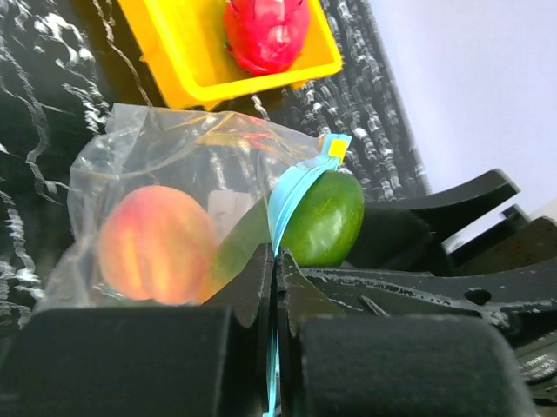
How far into the scene is the point at (209, 56), counting from the camera? 37.4cm
Which object, the point at (13, 162) or the point at (414, 216), has more distance to the camera? The point at (13, 162)
What's the distance from my viewpoint to the point at (222, 76)? 38.2cm
Estimate the distance that separates the point at (13, 162) and the point at (75, 101). 7.0cm
Need depth of the point at (513, 18) from the camera. 56.4cm
Tell me how far into the scene the point at (308, 264) sits, measured from the camera. 15.3cm
Can you tell if the point at (75, 101) is more than 50cm away from the camera? No
